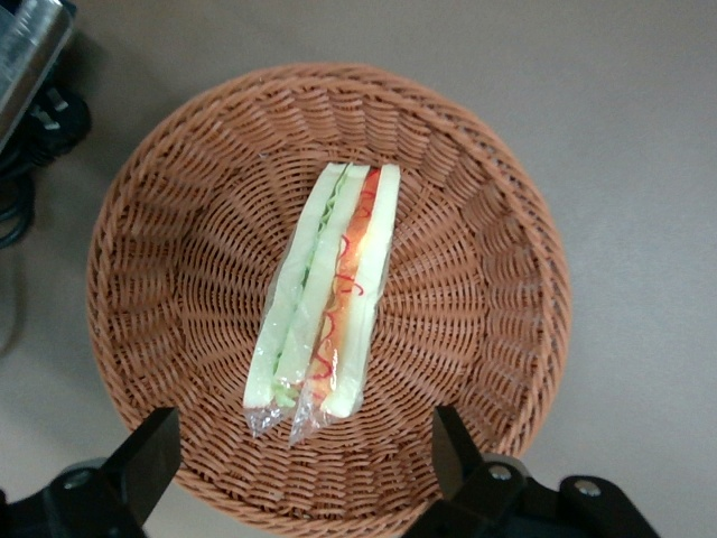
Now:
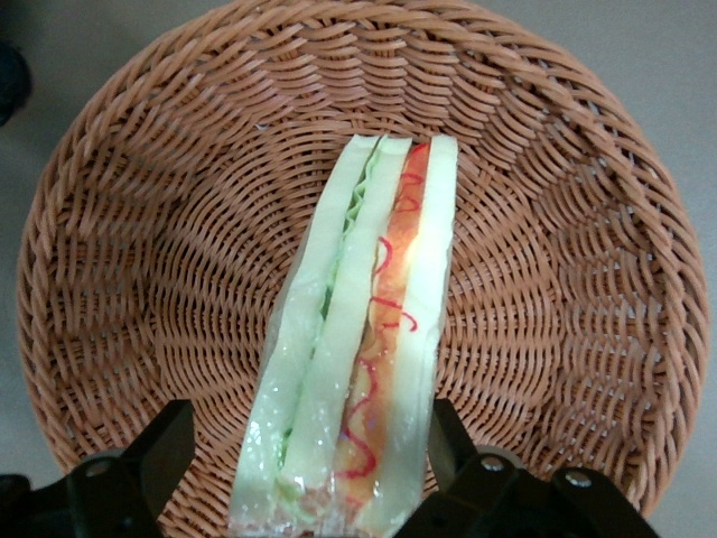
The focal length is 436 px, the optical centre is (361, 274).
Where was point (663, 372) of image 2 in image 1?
[542, 330]
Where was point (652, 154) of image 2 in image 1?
[528, 180]
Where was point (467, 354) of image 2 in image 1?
[414, 322]
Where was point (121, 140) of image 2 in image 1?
[163, 167]
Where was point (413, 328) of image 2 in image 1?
[361, 293]
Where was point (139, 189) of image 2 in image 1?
[173, 201]
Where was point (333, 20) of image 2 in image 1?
[312, 88]
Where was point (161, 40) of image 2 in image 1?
[194, 100]
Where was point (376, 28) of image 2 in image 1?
[342, 93]
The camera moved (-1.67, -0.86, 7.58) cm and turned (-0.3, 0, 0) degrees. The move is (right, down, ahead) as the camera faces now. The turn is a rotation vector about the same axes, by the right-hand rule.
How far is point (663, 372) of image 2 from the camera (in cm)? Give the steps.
Match in image 1: (542, 330)
Lens distortion: small
Corrected for the turn = (542, 330) rotated by (0.3, 0, 0) degrees = (542, 328)
Shift in x = 542 − 663 = -121 px
Pixels from centre = 542 − 361 = 181 px
Depth = (focal length × move right − pixels from centre × move ahead) / shift = (436 × (-1.67) − 181 × 7.58) / (-121) = (-728.12 − 1371.98) / (-121) = -2100.1 / (-121) = 17.4 cm
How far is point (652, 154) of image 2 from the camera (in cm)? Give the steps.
Match in image 1: (528, 180)
Lens distortion: small
Corrected for the turn = (528, 180) rotated by (0.3, 0, 0) degrees = (528, 178)
Shift in x = 528 − 652 = -124 px
Pixels from centre = 528 − 361 = 167 px
Depth = (focal length × move right − pixels from centre × move ahead) / shift = (436 × (-1.67) − 167 × 7.58) / (-124) = (-728.12 − 1265.86) / (-124) = -1993.98 / (-124) = 16.1 cm
